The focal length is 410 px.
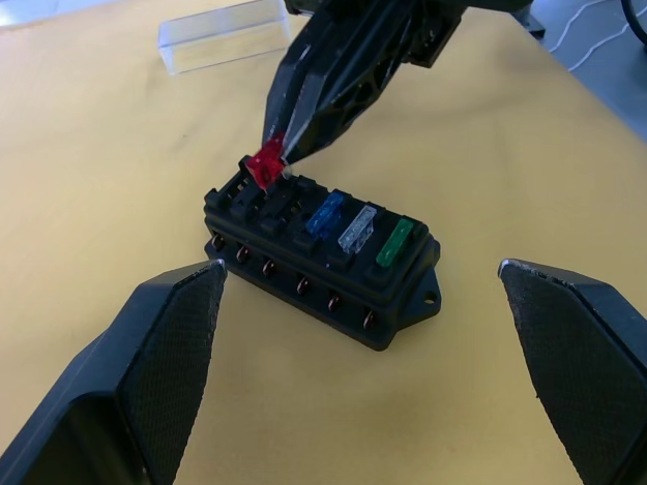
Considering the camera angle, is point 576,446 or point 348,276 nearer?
point 576,446

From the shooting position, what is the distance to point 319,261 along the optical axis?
0.142m

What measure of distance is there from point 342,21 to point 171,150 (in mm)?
149

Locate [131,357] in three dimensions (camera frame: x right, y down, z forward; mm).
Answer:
(-28, 17, 60)

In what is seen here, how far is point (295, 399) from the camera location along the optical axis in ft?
0.485

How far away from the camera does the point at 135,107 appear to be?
0.947 ft

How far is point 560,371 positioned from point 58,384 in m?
0.087

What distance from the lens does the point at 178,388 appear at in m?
0.074

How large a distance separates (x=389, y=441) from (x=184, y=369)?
0.279 feet

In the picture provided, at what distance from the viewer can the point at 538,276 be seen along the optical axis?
8.6 centimetres

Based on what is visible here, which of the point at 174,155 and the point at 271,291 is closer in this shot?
the point at 271,291

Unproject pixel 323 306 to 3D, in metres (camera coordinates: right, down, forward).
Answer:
(0.000, 0.024, 0.155)

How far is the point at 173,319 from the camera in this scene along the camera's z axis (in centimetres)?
7.2

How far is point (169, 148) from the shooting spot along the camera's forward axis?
0.252 meters

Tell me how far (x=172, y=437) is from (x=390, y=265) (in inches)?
3.28

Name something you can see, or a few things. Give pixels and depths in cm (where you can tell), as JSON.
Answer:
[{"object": "red fuse", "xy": [266, 165], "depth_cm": 14.8}, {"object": "blue fuse", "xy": [326, 213], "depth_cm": 14.6}, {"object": "clear-grey", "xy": [355, 230]}]

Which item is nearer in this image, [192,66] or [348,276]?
[348,276]

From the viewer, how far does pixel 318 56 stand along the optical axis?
138 mm
